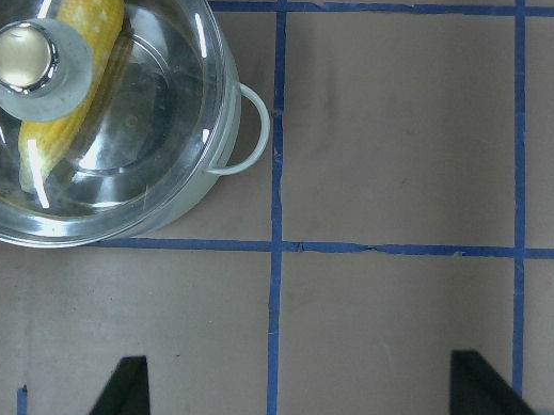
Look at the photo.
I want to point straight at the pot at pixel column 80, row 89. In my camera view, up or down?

up

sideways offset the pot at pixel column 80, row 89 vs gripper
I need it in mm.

130 millimetres to the left

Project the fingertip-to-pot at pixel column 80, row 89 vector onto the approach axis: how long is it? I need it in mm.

about 173 millimetres

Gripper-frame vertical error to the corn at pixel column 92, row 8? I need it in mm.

176 millimetres up

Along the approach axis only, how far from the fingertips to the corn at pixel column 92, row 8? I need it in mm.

about 256 millimetres

